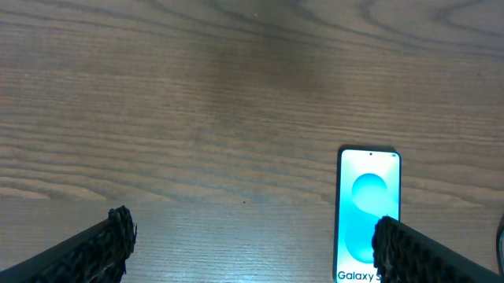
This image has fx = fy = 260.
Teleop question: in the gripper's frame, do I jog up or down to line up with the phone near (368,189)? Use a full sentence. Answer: For pointing at the phone near (368,189), the required vertical shift in the gripper frame is down.
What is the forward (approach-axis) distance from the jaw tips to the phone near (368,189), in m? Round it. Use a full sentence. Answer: Along the tool axis, the phone near (368,189) sits beyond the tool tip by 0.17 meters.
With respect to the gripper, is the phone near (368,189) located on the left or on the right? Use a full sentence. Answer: To center on the phone near (368,189), the arm must translate right.
